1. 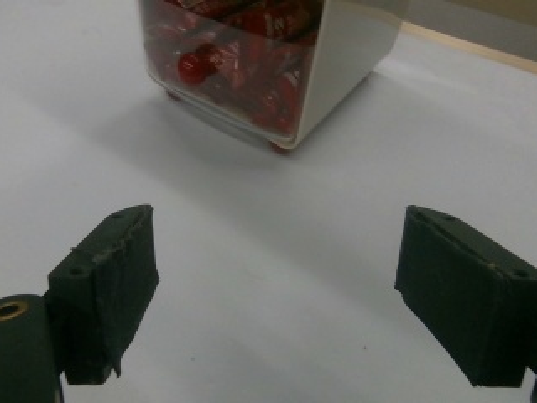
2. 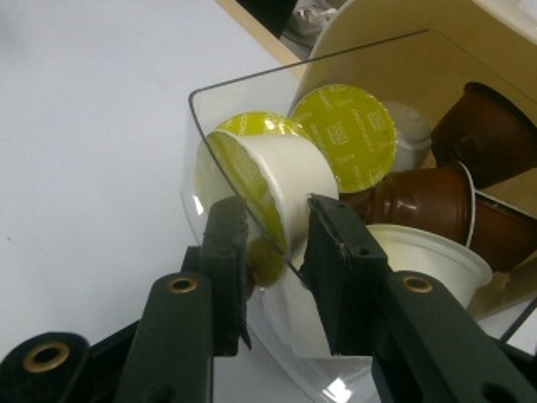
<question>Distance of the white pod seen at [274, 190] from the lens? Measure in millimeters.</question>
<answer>111 millimetres</answer>
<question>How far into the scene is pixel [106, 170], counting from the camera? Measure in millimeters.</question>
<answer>280 millimetres</answer>
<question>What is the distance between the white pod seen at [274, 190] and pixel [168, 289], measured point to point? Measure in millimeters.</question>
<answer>53 millimetres</answer>
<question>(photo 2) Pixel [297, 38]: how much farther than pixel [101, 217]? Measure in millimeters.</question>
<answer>1863 millimetres</answer>
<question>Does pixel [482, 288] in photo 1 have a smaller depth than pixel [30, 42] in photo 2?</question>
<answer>yes</answer>
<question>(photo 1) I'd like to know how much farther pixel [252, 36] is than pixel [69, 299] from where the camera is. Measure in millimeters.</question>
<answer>120 millimetres</answer>
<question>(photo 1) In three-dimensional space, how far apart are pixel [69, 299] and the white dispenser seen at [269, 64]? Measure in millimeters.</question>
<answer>158 millimetres</answer>
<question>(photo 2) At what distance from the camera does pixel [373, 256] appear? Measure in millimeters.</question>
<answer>76 millimetres</answer>
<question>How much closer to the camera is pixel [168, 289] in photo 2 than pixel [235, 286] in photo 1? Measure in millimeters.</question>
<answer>110 millimetres</answer>
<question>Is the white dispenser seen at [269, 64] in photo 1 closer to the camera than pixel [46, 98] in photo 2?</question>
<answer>yes</answer>
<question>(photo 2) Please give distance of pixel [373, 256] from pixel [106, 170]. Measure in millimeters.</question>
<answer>256 millimetres</answer>
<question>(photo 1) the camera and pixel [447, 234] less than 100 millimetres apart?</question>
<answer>yes</answer>
